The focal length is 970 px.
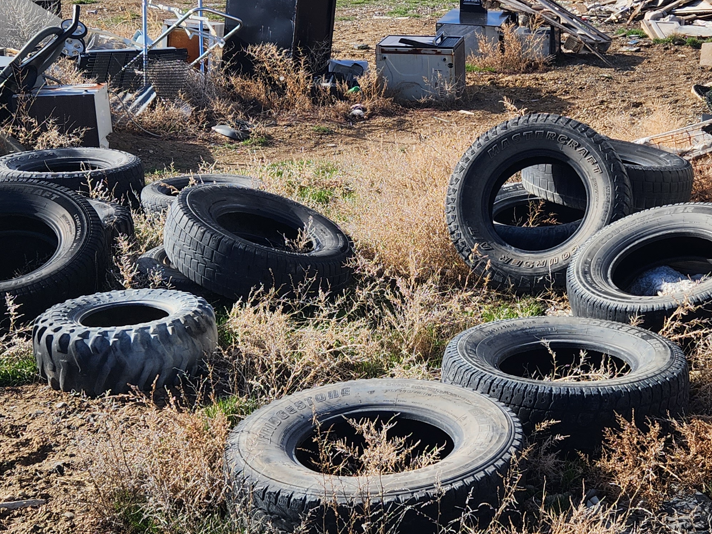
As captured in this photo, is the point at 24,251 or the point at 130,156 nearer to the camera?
the point at 24,251

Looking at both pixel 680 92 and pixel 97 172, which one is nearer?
pixel 97 172

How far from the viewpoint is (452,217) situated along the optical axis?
631 centimetres

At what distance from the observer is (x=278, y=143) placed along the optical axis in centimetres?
1085

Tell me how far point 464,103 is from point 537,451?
908cm

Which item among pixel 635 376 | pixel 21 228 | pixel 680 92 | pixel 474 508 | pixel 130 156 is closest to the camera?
pixel 474 508

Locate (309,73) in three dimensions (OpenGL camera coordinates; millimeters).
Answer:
(-573, 2485, -12618)

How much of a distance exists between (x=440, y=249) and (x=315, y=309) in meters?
1.05

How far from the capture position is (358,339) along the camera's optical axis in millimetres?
5274

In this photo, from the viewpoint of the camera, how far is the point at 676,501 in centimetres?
370

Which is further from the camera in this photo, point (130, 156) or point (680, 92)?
point (680, 92)

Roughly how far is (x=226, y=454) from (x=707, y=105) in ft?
30.5

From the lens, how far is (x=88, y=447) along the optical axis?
4170mm

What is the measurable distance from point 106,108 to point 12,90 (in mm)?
878

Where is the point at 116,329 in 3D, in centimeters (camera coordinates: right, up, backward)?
(-117, -31, -496)

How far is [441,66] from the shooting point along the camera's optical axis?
12.5 metres

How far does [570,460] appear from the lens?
13.4ft

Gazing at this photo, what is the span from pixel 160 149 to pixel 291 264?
5.21 m

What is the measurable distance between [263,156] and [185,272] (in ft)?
15.0

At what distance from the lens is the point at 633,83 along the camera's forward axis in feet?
44.0

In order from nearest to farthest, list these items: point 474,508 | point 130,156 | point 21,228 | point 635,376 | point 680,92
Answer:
point 474,508 < point 635,376 < point 21,228 < point 130,156 < point 680,92

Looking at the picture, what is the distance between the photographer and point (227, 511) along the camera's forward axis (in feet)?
12.5

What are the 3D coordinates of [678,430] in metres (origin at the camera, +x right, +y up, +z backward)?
(1.38, -0.70, -4.04)
